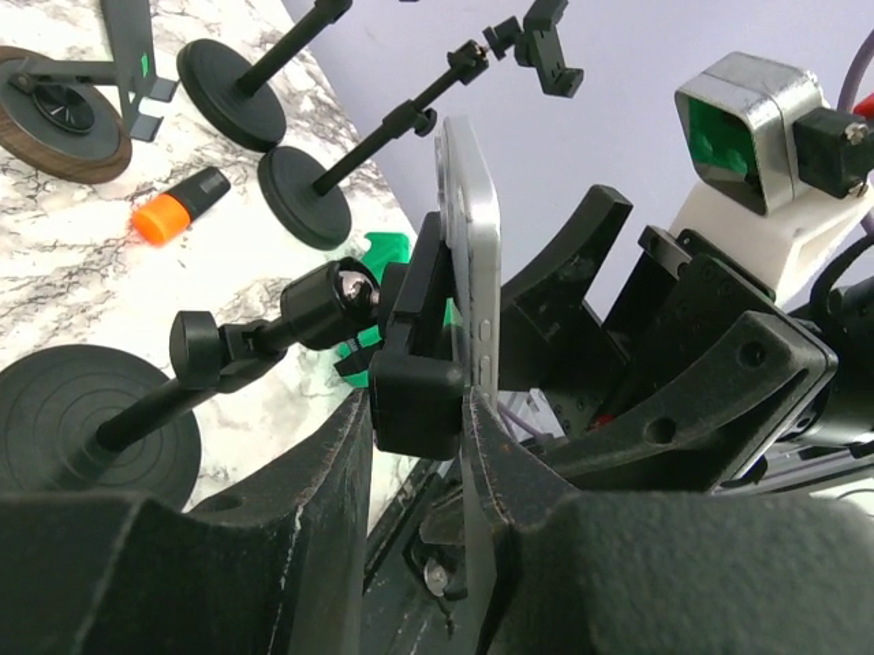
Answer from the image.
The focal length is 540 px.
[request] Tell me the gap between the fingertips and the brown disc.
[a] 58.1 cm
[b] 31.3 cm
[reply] [b] 31.3 cm
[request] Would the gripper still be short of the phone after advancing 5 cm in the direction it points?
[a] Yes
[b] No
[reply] [b] No
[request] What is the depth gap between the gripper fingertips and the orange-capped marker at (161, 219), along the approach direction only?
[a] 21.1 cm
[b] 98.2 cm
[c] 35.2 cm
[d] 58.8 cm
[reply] [a] 21.1 cm
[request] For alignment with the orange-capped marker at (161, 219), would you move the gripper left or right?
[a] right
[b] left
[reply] [b] left
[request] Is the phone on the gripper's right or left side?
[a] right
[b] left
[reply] [a] right
